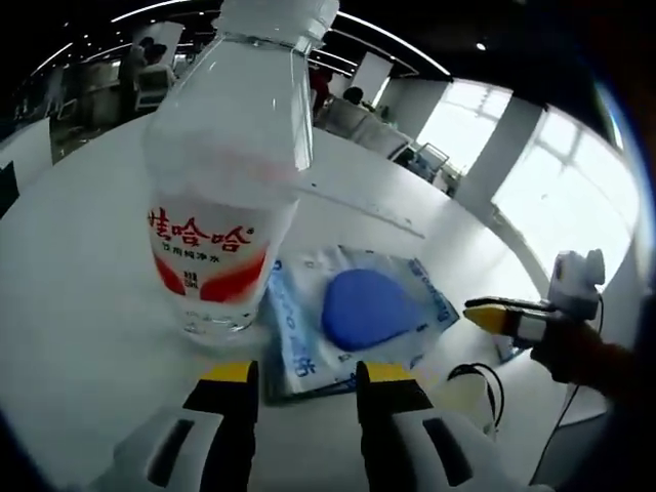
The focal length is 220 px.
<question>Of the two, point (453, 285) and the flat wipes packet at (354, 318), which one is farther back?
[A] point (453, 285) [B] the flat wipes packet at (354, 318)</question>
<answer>[A]</answer>
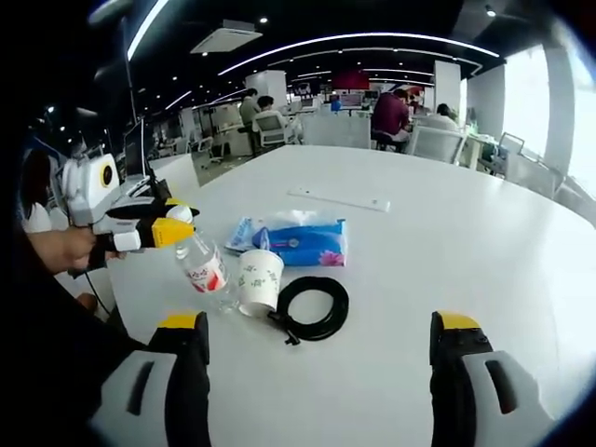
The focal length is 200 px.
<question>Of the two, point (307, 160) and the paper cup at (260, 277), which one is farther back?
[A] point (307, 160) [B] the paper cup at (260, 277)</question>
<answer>[A]</answer>
